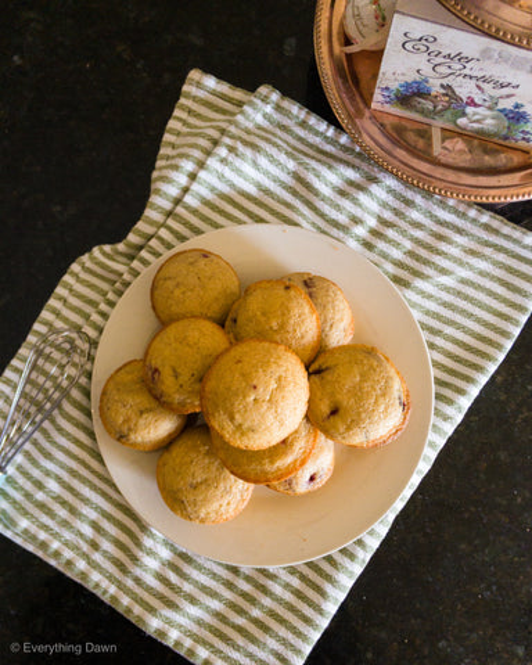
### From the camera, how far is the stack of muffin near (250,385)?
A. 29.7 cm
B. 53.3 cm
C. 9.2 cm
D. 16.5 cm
B. 53.3 cm

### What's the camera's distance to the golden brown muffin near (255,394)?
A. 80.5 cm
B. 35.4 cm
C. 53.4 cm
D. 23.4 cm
C. 53.4 cm

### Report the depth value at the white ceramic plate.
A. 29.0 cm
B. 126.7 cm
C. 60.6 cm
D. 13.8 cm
C. 60.6 cm

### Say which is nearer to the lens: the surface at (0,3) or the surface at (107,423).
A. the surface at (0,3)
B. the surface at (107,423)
B. the surface at (107,423)

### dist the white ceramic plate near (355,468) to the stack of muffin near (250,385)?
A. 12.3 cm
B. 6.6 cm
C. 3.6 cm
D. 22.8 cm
A. 12.3 cm

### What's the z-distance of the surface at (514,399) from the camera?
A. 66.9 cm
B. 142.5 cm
A. 66.9 cm

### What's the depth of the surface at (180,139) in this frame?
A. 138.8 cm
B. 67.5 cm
B. 67.5 cm

